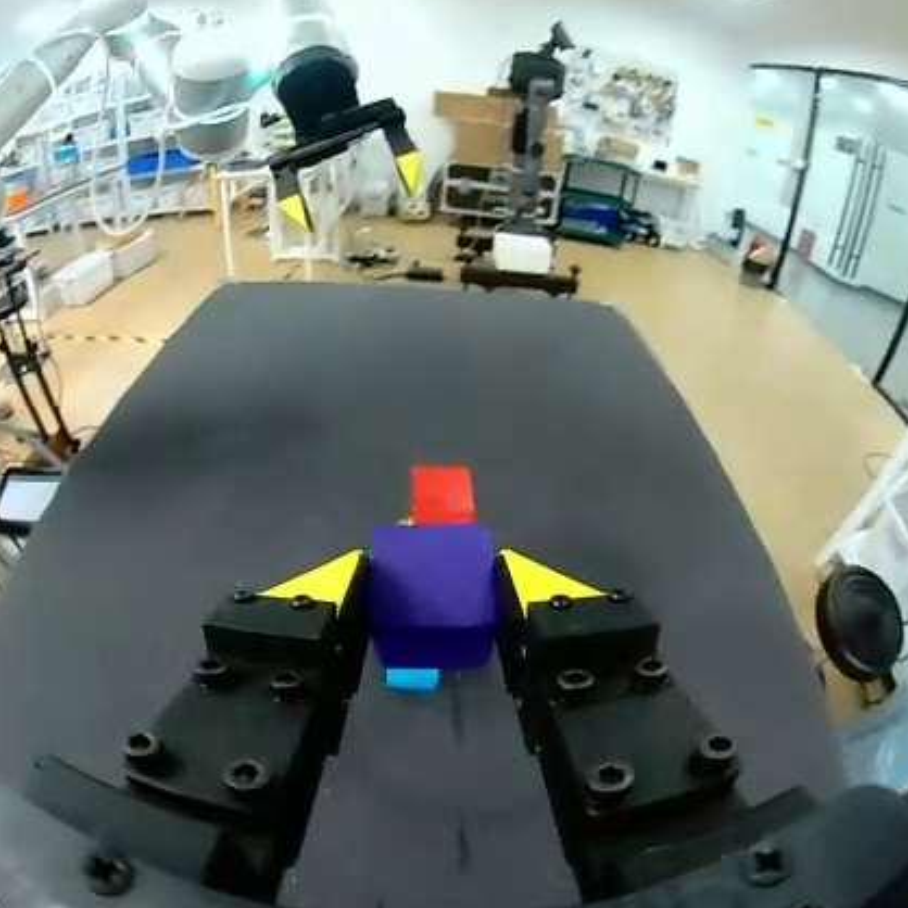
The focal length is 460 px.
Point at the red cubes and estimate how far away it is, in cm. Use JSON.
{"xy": [442, 494], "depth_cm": 23.2}
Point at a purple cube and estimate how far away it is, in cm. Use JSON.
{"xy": [433, 613], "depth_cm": 9.2}
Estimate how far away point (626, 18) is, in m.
2.92
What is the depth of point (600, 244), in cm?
365.9
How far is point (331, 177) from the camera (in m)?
2.87
